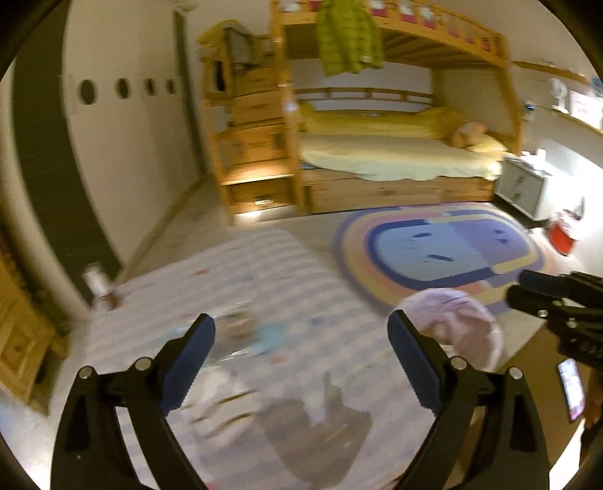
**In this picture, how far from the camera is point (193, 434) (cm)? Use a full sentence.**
The distance from the camera to point (193, 434) is 16.8 cm.

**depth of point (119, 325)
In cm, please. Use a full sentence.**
The camera sees point (119, 325) at a depth of 29.1 cm.

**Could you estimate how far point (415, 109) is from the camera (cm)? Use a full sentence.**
Point (415, 109) is at a depth of 213.6 cm.

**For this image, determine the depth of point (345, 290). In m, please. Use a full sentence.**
The z-distance from the camera to point (345, 290) is 0.339 m.

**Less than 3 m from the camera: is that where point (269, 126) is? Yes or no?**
Yes.

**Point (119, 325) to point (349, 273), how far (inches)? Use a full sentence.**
Taking depth into account, point (119, 325) and point (349, 273) are 33.1 in apart.

